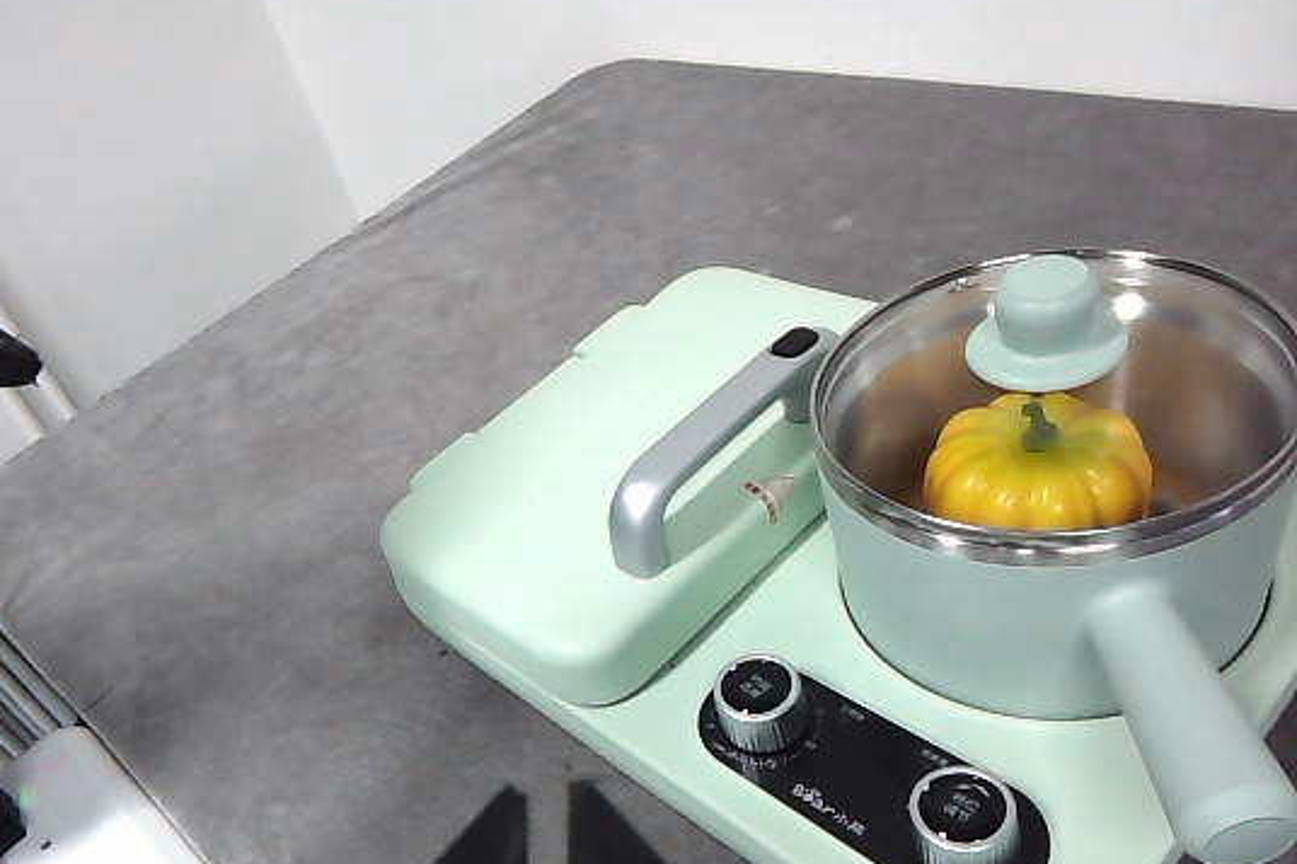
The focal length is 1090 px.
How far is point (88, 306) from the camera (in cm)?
151.1
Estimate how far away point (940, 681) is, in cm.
40.3
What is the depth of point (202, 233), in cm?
156.6
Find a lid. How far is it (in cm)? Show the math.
Location: (1019, 347)
Opposite edges: (1048, 254), (1065, 561)
Size in the image = √((1065 − 1048)² + (561 − 254)²) = 307 px
Real size ≈ 10.1 cm
Depth = focal length × real size ÷ size in the image = 1090 × 10.1 ÷ 307 = 35.9 cm
